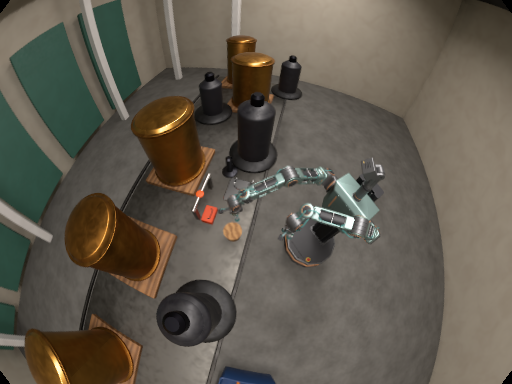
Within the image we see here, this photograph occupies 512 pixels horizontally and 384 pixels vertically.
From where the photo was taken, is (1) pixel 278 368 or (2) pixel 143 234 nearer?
(2) pixel 143 234

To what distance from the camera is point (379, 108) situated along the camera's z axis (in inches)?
160.74

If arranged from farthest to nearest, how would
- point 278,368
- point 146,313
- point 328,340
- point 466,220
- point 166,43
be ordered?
point 166,43
point 466,220
point 328,340
point 278,368
point 146,313

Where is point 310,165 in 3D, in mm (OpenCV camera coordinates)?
(834, -406, 2776)

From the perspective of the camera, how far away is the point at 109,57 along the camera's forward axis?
229.9 cm

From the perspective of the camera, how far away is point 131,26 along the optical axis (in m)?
2.501

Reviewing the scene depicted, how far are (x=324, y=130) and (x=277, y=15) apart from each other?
9.718 feet

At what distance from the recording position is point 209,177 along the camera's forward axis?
1380 mm

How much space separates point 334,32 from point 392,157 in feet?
10.119

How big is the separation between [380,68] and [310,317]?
5.312 meters

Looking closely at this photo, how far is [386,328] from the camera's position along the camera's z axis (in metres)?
1.563

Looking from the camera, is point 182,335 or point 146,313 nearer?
point 182,335

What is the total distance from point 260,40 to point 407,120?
451.5 cm

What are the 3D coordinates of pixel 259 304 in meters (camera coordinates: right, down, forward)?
(0.038, 1.211, 1.775)

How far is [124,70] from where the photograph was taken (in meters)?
2.879

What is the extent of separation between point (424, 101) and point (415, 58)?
1136mm

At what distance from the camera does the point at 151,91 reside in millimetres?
3776

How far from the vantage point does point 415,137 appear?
347.8 centimetres

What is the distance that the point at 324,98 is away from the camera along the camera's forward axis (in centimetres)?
389.9

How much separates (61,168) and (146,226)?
3.232m

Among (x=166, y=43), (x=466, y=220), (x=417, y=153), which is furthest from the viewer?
(x=166, y=43)

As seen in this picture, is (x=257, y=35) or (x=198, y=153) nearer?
(x=198, y=153)

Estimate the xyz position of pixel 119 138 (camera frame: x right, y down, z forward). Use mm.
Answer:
(-2670, -1046, 2899)
